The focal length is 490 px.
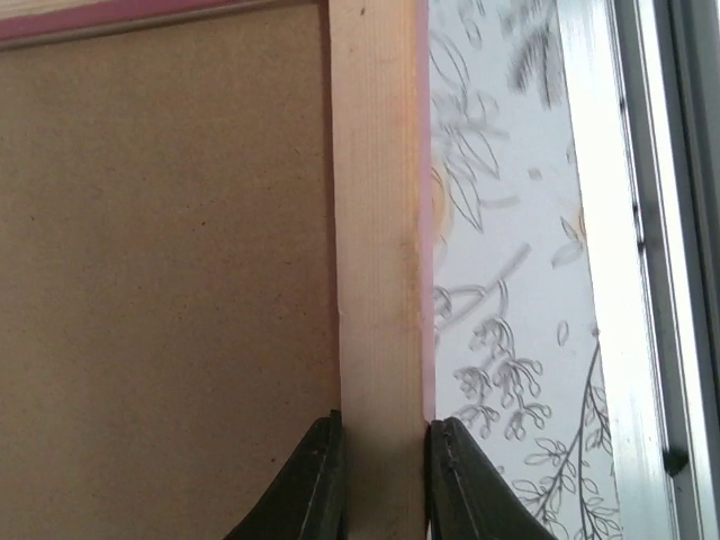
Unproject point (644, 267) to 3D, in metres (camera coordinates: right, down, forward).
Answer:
(0.090, -0.001, 0.150)

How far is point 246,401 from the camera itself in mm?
115

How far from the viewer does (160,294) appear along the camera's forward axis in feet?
0.397

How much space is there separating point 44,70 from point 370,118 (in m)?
0.091

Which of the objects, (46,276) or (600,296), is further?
(600,296)

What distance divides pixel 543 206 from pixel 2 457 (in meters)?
0.169

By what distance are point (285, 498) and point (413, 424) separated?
3.0 cm

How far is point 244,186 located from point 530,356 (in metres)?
0.098

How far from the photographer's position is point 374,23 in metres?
0.091

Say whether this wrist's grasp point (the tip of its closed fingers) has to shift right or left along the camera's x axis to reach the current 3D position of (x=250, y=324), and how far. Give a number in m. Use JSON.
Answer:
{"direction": "left", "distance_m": 0.031}

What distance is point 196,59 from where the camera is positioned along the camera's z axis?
0.115 metres

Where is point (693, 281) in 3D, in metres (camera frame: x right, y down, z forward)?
(0.104, 0.004, 0.147)

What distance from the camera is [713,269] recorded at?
144mm

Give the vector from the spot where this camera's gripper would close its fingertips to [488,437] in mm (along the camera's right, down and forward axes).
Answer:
(35, 18, 57)

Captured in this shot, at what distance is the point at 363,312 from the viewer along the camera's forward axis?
9.2cm

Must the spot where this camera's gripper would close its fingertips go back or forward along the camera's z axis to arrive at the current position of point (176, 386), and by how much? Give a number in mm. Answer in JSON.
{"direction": "forward", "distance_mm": 26}

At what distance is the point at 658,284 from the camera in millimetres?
150

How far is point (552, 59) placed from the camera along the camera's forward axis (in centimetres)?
14.6

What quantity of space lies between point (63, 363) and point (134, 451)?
0.030 m

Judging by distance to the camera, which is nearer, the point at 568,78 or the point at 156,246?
the point at 156,246

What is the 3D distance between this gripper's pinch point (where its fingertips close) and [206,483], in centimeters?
5.1

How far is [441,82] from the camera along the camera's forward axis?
5.98 inches

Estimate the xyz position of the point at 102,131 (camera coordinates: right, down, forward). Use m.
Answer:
(-0.064, -0.034, 0.122)

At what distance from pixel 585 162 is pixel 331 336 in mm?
99

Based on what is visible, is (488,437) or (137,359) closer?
(137,359)
